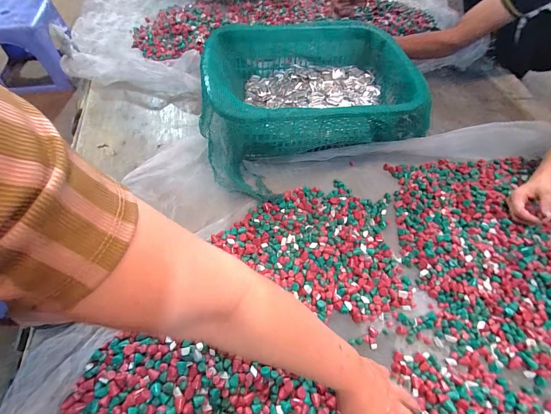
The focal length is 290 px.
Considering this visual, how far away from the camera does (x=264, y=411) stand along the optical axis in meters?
0.407

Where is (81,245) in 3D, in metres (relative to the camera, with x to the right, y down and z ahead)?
(-0.100, 0.020, 0.150)

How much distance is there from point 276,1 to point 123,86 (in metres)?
0.669

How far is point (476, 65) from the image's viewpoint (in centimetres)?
93.8

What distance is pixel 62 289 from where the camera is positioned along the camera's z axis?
152mm

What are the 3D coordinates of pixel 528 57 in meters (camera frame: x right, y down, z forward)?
(0.798, -0.472, 0.922)

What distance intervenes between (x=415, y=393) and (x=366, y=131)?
1.617ft

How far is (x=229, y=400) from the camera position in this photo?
401 mm

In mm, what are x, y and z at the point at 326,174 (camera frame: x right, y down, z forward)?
(119, -75, 674)

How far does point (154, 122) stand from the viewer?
0.734 metres

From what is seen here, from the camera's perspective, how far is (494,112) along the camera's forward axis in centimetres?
86.2

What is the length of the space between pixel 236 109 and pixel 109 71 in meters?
0.512

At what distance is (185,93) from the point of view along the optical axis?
0.796 m

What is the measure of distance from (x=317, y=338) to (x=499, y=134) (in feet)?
2.237

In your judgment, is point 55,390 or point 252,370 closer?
point 55,390

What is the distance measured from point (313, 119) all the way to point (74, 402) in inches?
23.12

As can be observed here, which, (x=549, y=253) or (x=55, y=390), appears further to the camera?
(x=549, y=253)

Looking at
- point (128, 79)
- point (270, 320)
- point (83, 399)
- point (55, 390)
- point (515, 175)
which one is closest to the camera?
point (270, 320)

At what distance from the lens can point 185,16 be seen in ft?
3.006

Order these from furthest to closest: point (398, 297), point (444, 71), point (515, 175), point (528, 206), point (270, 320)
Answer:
point (444, 71), point (515, 175), point (528, 206), point (398, 297), point (270, 320)

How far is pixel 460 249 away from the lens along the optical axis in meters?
0.548

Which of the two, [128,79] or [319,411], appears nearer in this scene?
[319,411]

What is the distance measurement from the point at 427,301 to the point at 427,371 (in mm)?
116
